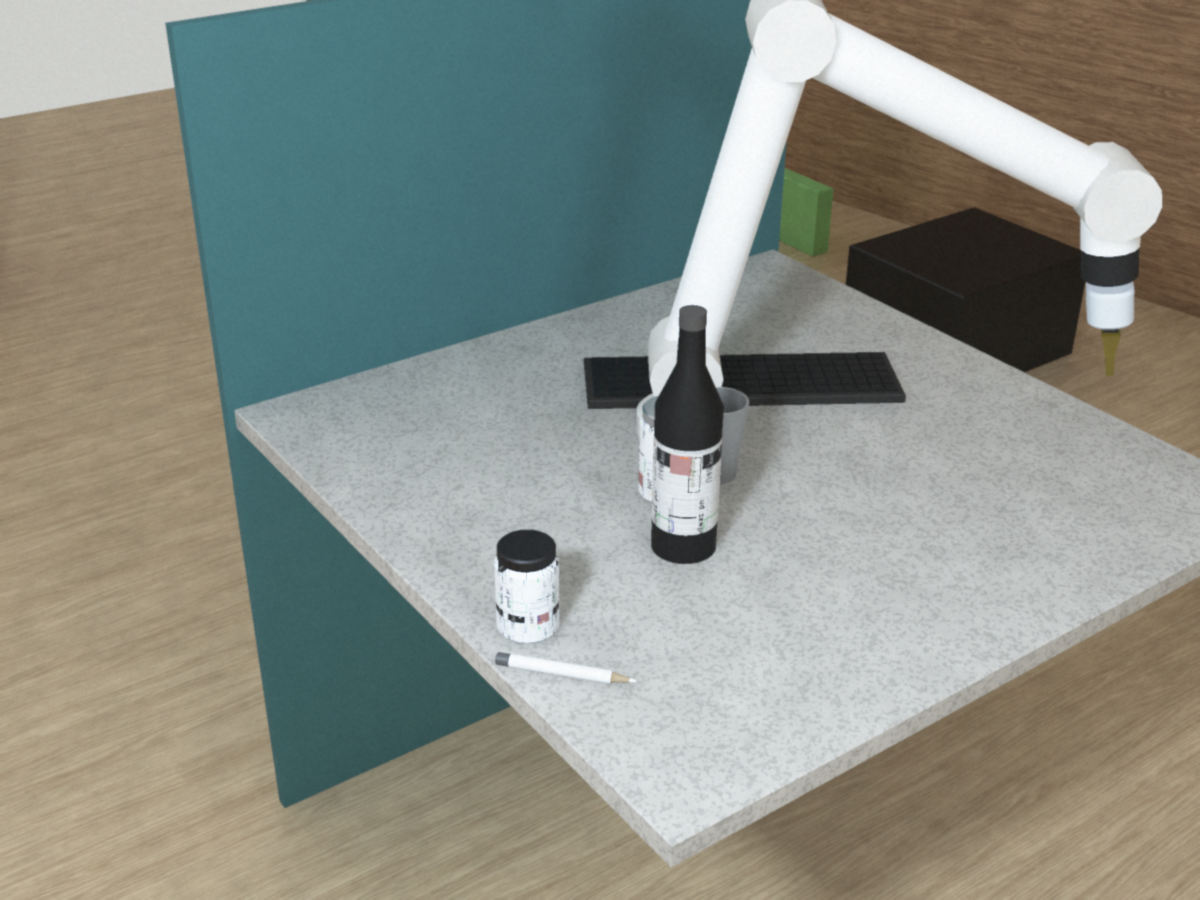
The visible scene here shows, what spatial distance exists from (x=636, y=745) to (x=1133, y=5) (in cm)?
302.5

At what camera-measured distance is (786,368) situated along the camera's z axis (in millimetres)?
2045

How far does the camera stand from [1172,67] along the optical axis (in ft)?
12.189

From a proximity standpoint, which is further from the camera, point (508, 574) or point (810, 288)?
point (810, 288)

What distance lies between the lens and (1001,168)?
5.679 ft

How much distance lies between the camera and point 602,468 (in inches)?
72.66

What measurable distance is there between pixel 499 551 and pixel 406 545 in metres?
0.230

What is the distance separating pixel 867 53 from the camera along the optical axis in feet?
5.395

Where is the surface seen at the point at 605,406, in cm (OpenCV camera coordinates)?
(0.7, -5.9, 197.4)

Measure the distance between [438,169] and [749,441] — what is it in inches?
22.29

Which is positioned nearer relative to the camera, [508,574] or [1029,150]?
[508,574]

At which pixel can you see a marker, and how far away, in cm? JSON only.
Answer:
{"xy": [560, 668], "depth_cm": 148.9}

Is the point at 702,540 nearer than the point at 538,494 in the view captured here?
Yes

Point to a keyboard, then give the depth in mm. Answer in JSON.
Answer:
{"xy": [759, 379], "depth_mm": 2019}

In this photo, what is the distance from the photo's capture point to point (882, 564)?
5.475 ft

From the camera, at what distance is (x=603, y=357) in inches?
81.80

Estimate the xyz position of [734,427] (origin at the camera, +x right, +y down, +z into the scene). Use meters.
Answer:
(0.163, -0.027, 1.768)

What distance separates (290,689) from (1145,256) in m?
2.749

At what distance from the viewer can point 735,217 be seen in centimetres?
173.5
